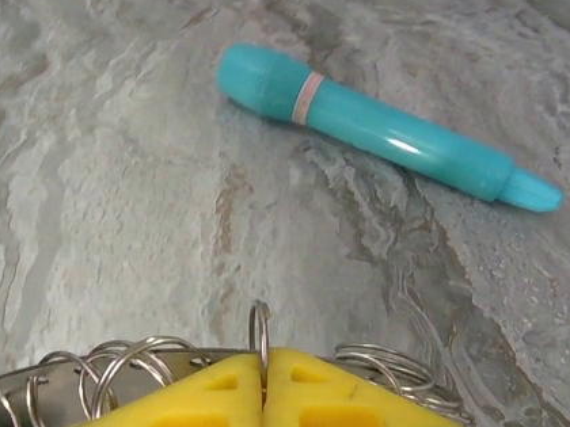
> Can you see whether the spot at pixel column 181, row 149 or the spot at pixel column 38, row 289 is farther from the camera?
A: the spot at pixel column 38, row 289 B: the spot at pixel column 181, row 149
B: the spot at pixel column 181, row 149
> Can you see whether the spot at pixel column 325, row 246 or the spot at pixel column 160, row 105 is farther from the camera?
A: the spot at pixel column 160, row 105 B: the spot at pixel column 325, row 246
A: the spot at pixel column 160, row 105
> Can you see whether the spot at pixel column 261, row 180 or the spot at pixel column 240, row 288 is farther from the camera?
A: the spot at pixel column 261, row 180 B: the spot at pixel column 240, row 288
A: the spot at pixel column 261, row 180
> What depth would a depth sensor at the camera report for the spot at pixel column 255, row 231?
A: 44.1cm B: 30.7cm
B: 30.7cm
